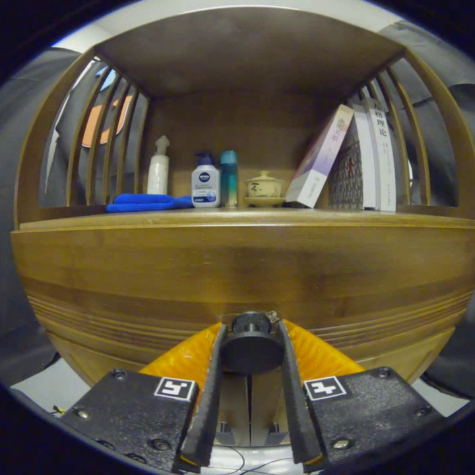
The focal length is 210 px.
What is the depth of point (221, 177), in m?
0.43
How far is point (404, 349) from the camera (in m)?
0.15
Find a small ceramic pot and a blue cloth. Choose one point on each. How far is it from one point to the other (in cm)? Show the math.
Small ceramic pot: at (265, 185), depth ~ 39.4 cm
Blue cloth: at (130, 202), depth ~ 32.2 cm
Difference across the image ~ 24.2 cm
Depth difference = 39.4 - 32.2 = 7.2 cm
Total distance = sqrt(difference across the image**2 + depth difference**2) = sqrt(24.2**2 + 7.2**2) = 25.2 cm
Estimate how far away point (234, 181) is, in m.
0.44
